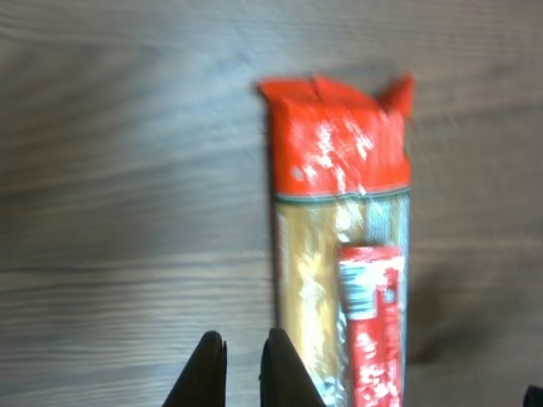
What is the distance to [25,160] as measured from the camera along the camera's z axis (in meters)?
0.210

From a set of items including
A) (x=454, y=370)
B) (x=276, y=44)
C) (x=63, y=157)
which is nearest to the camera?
(x=63, y=157)

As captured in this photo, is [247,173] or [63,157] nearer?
[63,157]

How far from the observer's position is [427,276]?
1.009 feet

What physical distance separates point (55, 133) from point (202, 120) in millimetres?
81

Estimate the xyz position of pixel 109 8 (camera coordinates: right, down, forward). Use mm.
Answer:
(-86, -104, 209)

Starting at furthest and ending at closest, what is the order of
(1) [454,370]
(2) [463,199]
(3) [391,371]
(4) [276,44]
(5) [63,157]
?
(1) [454,370] → (2) [463,199] → (3) [391,371] → (4) [276,44] → (5) [63,157]

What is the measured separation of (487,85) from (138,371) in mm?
302

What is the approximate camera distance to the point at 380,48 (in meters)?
0.261

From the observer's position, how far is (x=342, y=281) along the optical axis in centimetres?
24.7

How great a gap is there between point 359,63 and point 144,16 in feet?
0.428

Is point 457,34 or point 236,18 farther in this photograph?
point 457,34

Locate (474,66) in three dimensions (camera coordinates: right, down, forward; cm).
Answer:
(13.5, -9.2, 28.4)

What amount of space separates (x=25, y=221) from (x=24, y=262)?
2.4cm

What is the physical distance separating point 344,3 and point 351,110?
0.231ft

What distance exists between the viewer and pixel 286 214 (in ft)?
0.780

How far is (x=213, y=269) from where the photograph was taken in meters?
0.256

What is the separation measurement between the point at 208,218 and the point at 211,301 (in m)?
0.055

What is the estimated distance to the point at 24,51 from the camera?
0.657 ft

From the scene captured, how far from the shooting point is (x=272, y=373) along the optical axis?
0.233 ft

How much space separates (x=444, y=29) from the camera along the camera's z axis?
27.2 centimetres

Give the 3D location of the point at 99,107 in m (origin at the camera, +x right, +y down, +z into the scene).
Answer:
(-0.095, -0.053, 0.217)
